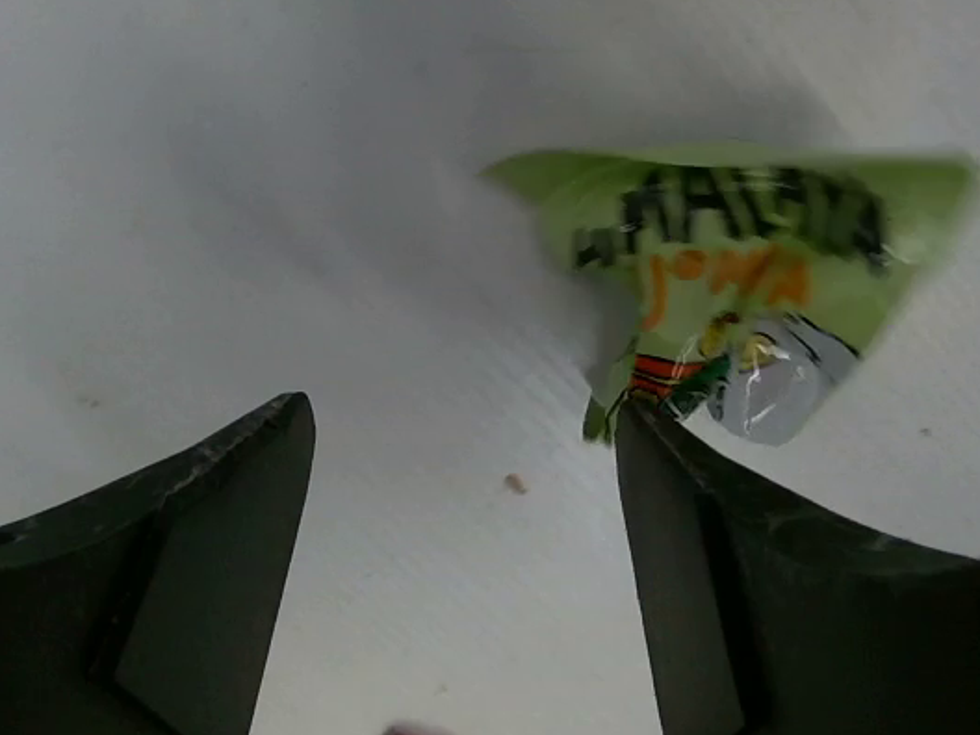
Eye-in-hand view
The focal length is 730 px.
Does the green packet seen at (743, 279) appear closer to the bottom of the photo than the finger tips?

no

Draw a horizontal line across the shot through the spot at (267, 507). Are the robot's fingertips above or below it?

above

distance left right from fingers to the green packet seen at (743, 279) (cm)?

right 5.6 cm

